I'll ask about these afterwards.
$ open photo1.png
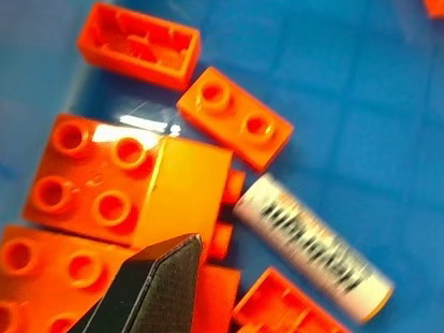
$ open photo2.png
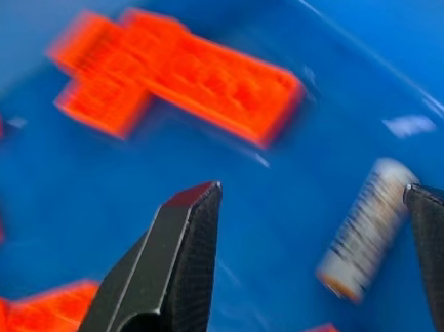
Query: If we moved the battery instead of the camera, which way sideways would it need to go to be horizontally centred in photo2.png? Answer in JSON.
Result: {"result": "left"}
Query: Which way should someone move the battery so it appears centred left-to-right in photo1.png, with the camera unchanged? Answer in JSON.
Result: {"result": "left"}
